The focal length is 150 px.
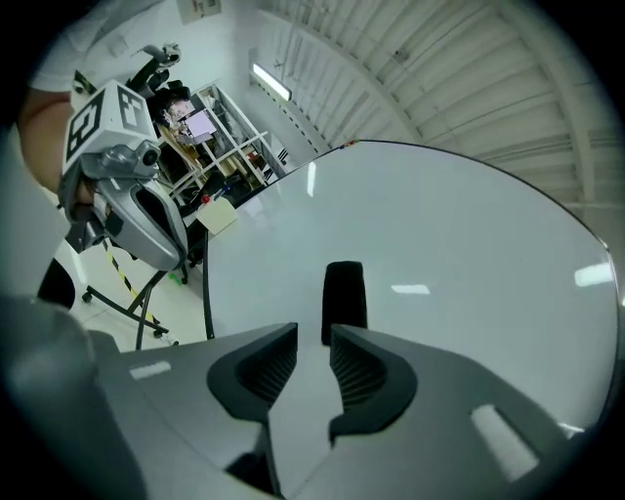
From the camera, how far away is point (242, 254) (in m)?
0.357

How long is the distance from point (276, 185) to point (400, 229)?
1.714 ft

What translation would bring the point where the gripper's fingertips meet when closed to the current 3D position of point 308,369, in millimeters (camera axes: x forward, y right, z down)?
(52, 0, 100)

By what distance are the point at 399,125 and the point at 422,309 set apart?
6.970ft

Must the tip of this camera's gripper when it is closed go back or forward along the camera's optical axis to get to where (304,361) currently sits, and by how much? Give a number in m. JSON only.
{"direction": "forward", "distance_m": 0.059}

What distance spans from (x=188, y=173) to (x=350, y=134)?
2691 mm

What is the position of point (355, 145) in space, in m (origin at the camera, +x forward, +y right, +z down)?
(0.669, 0.223, -0.554)

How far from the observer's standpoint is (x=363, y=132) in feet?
6.167

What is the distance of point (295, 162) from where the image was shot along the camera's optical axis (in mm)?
3289

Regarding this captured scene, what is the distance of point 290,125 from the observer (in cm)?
284.2

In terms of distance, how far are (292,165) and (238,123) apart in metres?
1.636

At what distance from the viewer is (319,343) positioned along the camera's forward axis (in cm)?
17.7

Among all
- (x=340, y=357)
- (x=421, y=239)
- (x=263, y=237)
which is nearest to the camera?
(x=340, y=357)

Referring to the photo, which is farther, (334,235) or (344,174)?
(344,174)

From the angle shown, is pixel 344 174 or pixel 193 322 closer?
pixel 344 174

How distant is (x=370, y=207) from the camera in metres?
0.318

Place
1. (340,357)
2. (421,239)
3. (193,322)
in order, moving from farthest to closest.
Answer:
1. (193,322)
2. (421,239)
3. (340,357)

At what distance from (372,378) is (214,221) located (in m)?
0.581

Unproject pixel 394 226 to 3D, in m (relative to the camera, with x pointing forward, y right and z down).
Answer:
(0.263, 0.156, -0.046)

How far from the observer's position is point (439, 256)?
0.195 meters

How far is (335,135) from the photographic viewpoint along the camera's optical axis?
7.770 ft

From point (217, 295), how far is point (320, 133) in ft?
11.342

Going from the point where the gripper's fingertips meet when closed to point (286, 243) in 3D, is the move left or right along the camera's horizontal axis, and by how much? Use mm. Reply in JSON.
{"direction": "left", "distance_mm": 54}

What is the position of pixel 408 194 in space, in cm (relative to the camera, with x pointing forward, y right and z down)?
(30.8, 22.9, -13.2)

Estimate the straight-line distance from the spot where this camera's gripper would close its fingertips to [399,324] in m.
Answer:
0.135

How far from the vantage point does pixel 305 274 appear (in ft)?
0.844

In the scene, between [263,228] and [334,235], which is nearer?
[334,235]
